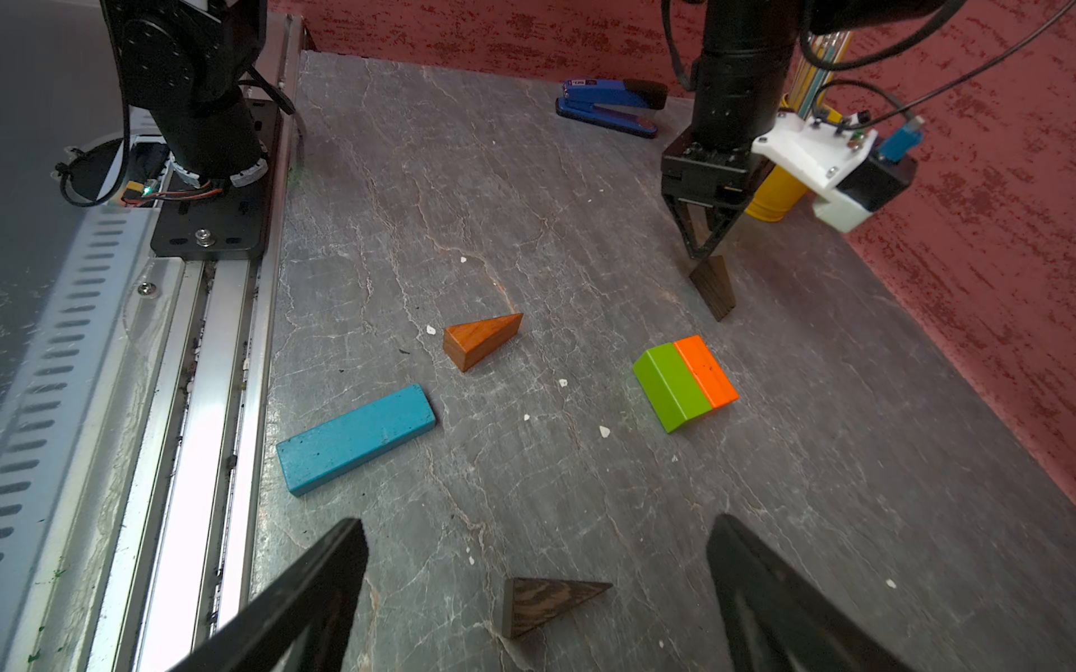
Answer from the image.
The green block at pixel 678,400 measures 0.039 m across.
